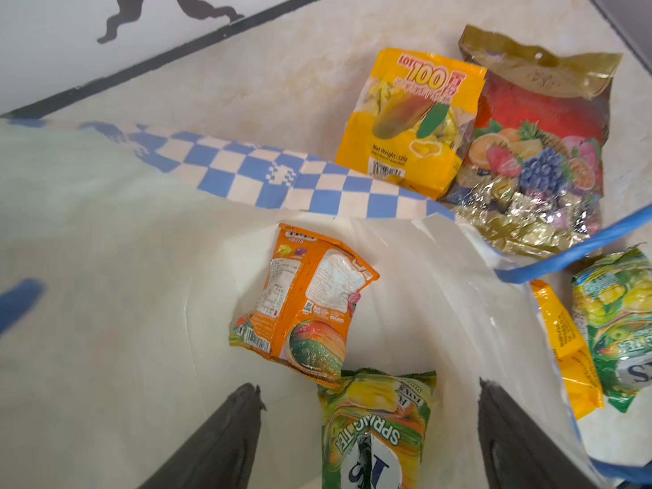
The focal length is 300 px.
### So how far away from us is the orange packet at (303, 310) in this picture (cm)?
31.2 cm

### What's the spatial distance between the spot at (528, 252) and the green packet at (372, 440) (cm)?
26.6 cm

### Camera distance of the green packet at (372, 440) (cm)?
24.6 cm

